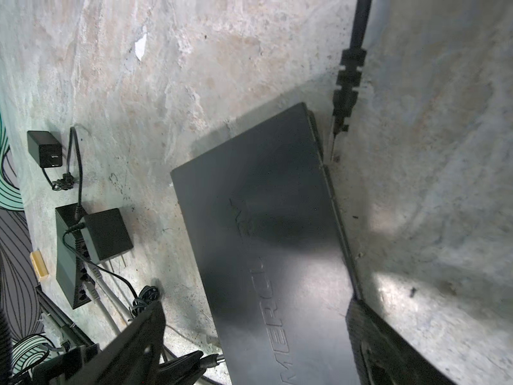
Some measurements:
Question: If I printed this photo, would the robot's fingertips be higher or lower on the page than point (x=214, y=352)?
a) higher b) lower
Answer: a)

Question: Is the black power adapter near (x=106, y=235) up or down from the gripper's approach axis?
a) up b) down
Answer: b)

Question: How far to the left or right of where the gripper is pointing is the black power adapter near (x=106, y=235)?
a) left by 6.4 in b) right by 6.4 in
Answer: a)

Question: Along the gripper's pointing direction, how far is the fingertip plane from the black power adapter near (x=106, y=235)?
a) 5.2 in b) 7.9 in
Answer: a)

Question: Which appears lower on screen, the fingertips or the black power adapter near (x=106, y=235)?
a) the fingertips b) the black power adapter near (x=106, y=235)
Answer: a)

